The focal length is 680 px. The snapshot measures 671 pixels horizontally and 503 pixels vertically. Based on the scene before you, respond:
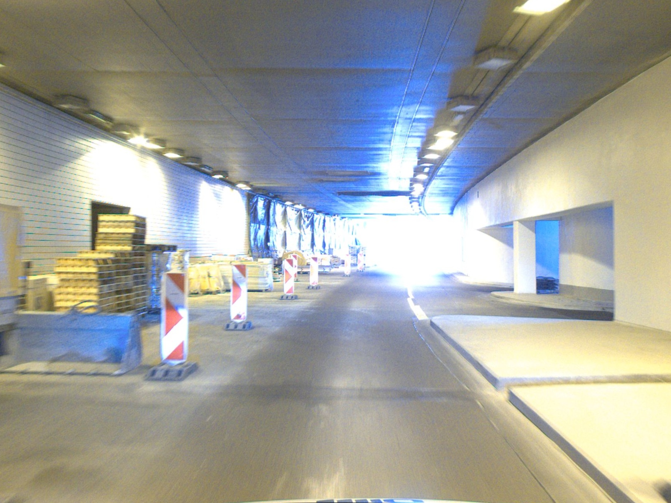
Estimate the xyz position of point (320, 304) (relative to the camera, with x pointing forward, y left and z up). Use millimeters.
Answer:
(18676, 415, -1395)

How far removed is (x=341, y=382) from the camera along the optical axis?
25.8 ft

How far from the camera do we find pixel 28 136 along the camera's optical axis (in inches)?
542

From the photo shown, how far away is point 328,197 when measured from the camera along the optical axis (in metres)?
41.0

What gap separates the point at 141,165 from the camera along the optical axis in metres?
20.6

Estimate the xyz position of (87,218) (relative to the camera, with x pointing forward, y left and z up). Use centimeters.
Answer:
(1665, 610, 78)

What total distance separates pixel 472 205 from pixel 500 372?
88.7 ft

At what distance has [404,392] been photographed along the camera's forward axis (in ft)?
24.0

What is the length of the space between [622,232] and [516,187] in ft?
30.8

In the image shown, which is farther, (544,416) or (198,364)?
(198,364)

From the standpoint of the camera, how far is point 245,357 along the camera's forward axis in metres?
9.27

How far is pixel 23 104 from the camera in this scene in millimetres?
13554

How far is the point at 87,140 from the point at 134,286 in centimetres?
486

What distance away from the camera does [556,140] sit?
56.2 feet

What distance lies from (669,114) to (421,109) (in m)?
5.37

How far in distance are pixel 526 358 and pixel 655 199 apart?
15.1 ft

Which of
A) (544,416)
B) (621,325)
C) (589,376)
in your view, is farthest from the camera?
(621,325)

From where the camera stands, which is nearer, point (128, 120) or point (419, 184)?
point (128, 120)

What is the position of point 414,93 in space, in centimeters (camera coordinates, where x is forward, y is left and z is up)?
(1332, -156, 297)

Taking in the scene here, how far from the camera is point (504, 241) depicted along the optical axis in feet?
99.6

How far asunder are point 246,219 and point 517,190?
17252 mm

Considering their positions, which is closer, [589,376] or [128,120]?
[589,376]

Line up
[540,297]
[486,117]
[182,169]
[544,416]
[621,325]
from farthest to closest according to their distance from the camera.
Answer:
[182,169], [540,297], [486,117], [621,325], [544,416]
